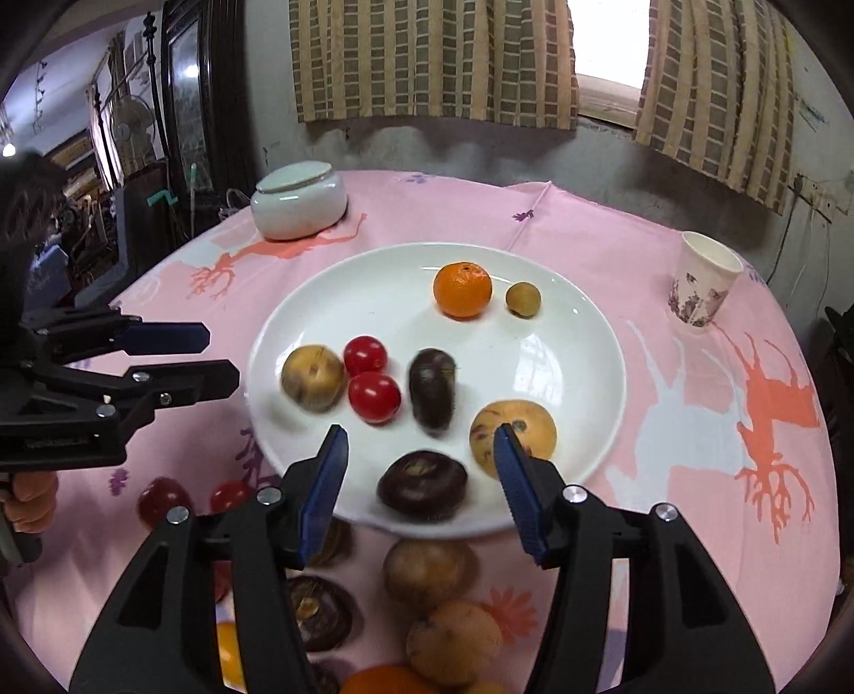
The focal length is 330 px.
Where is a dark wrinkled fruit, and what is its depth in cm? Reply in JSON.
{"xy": [422, 485], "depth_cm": 13.9}
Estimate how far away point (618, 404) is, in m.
0.166
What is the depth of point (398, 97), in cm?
78.6
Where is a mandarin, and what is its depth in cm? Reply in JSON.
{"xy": [460, 285], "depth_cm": 24.6}
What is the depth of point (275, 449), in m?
0.158
